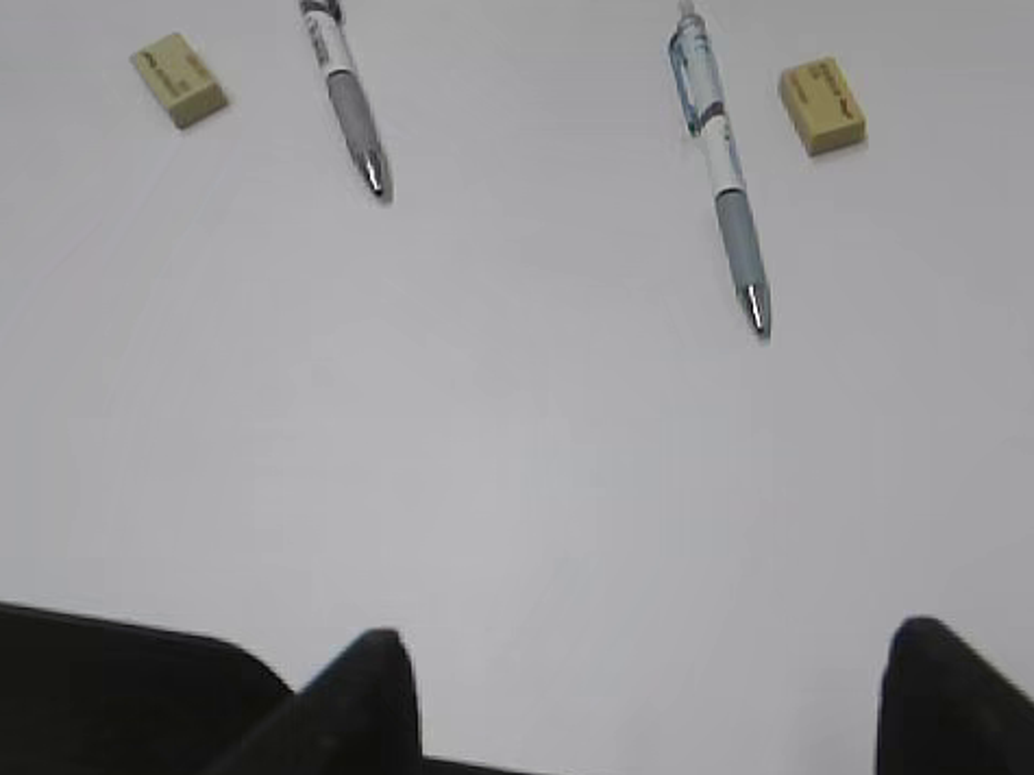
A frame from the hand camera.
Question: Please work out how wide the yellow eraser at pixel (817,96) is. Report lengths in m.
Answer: 0.023

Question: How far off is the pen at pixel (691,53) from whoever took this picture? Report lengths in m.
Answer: 0.397

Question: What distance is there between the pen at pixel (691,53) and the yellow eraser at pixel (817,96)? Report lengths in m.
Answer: 0.051

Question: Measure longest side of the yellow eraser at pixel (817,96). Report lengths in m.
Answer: 0.034

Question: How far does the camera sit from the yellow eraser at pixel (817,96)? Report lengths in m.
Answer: 0.384

